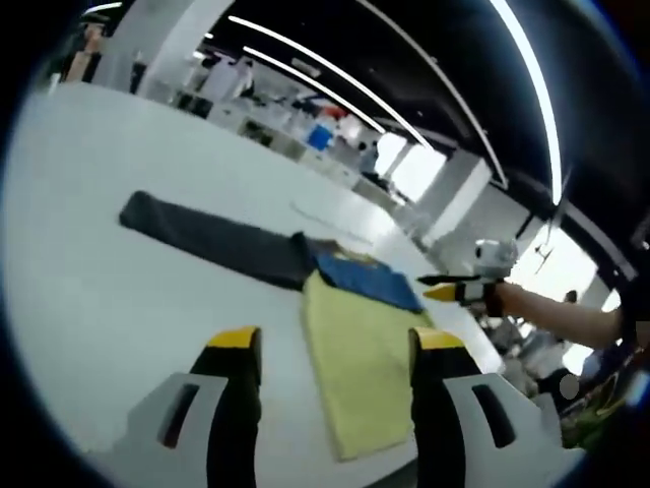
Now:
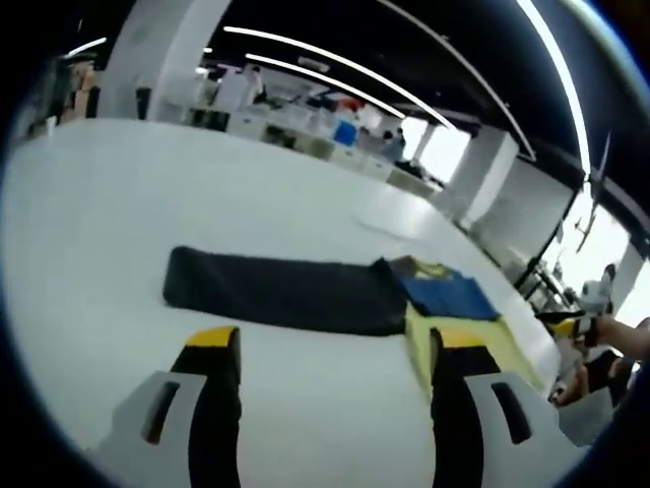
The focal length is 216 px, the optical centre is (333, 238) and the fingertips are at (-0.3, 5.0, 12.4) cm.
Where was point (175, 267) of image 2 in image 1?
[133, 203]
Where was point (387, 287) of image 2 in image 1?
[299, 255]
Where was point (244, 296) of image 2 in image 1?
[177, 231]
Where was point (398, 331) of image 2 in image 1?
[296, 288]
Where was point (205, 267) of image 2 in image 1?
[154, 207]
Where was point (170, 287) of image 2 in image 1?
[126, 214]
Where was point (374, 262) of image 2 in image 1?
[293, 235]
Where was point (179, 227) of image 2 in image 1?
[143, 179]
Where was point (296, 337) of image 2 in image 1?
[206, 266]
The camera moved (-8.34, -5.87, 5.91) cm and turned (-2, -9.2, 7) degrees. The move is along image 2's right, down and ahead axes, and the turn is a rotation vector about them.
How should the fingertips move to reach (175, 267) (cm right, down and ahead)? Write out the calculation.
Match in image 1: (133, 203)
Lens distortion: too large to triangulate
Depth by eye: about 19.8 cm
Right of the camera: about -18.3 cm
Down from the camera: about 3.4 cm
Offset = (right, down, depth) - fingertips = (-18.3, 3.4, 19.8) - (-0.3, 5.0, 12.4) = (-18.0, -1.6, 7.4) cm
Would closing now pinch that exact spot? no
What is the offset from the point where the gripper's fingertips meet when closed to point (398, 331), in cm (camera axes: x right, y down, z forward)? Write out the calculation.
Match in image 1: (296, 288)
Lens distortion: too large to triangulate
Depth by eye: about 26.2 cm
Right of the camera: about 8.8 cm
Down from the camera: about 12.5 cm
Offset = (right, down, depth) - fingertips = (8.8, 12.5, 26.2) - (-0.3, 5.0, 12.4) = (9.1, 7.5, 13.8) cm
Would closing now pinch that exact spot? no
